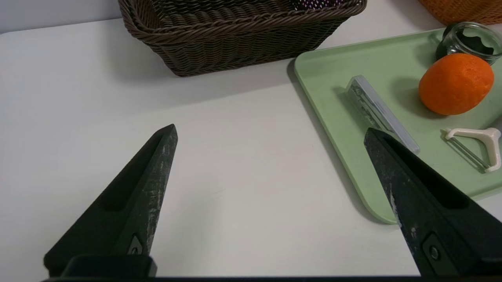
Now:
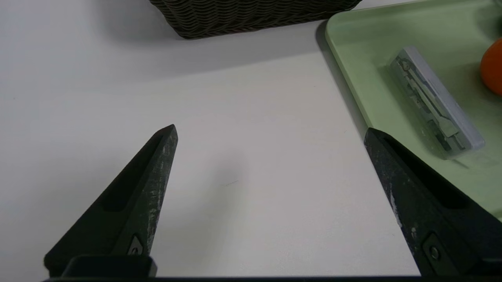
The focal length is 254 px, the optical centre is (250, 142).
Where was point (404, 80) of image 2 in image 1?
[358, 104]
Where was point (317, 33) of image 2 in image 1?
[288, 69]
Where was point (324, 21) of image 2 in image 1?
[293, 59]
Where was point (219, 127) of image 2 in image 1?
[208, 147]
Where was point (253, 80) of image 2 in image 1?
[236, 108]
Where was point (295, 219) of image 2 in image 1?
[273, 218]
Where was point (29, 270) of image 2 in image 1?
hidden
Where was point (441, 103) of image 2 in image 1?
[385, 119]
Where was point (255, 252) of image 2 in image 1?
[240, 246]
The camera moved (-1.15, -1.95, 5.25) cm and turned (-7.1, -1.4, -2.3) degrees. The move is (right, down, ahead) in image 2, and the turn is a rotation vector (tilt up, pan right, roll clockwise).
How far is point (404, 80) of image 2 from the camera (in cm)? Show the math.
Same point in image 1: (358, 104)
Lens distortion: small
Without the rotation = (358, 104) rotated by (7.1, 1.4, 2.3) degrees = (370, 75)
Disparity in x = 370 - 404 = -34 px
Pixels from centre = 370 - 250 = 120 px
Depth = (focal length × move right - pixels from centre × move ahead) / disparity = (254 × (-1.15) - 120 × 5.25) / (-34) = (-292.1 - 630) / (-34) = -922.1 / (-34) = 27.1 cm
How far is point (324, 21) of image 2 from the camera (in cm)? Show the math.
Same point in image 1: (293, 59)
Lens distortion: small
Without the rotation = (293, 59) rotated by (7.1, 1.4, 2.3) degrees = (306, 24)
Disparity in x = 306 - 324 = -18 px
Pixels from centre = 306 - 250 = 56 px
Depth = (focal length × move right - pixels from centre × move ahead) / disparity = (254 × (-1.15) - 56 × 5.25) / (-18) = (-292.1 - 294) / (-18) = -586.1 / (-18) = 32.6 cm
